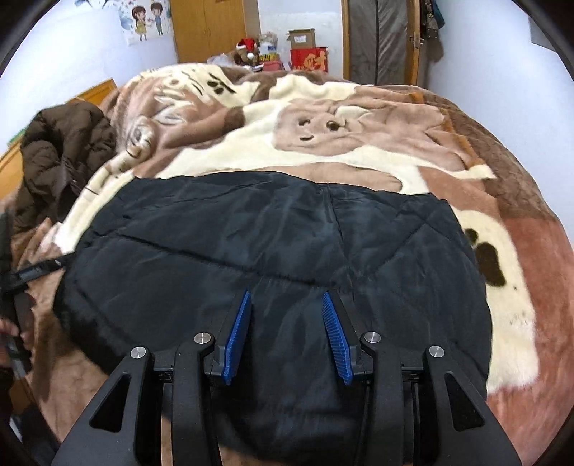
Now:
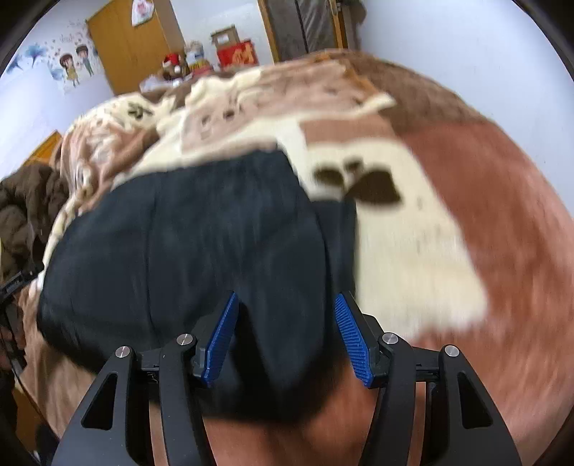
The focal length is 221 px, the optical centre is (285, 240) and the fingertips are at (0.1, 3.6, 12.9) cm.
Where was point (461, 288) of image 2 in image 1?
[528, 358]
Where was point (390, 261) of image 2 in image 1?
[494, 331]
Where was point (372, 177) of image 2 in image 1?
[485, 254]
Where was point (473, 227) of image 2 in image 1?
[540, 314]
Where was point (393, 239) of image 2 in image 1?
[497, 313]
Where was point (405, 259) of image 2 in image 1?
[503, 331]
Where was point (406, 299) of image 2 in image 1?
[500, 362]
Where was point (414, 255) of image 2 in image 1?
[508, 329]
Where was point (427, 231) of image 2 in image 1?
[517, 311]
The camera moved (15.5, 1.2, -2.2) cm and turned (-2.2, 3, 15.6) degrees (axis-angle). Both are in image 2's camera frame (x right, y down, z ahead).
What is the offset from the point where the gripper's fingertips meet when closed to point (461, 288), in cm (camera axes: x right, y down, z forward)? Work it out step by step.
Same point in image 1: (528, 358)
Lens distortion: too large to triangulate
Depth by eye ≈ 14.5 cm
Right of the camera ≈ 15.5 cm
Down from the camera ≈ 4.2 cm
Offset = (right, down, depth) - fingertips = (15.5, 4.2, 14.5) - (0.1, 3.6, 12.9) = (15.4, 0.6, 1.6) cm
Between the fingers? no
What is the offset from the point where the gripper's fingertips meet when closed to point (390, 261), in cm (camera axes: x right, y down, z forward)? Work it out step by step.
Same point in image 1: (494, 331)
Lens distortion: too large to triangulate
Depth by eye ≈ 18.7 cm
Right of the camera ≈ 9.6 cm
Down from the camera ≈ 1.9 cm
Offset = (right, down, depth) - fingertips = (9.6, 1.9, 18.7) - (0.1, 3.6, 12.9) = (9.5, -1.7, 5.8) cm
Between the fingers? no
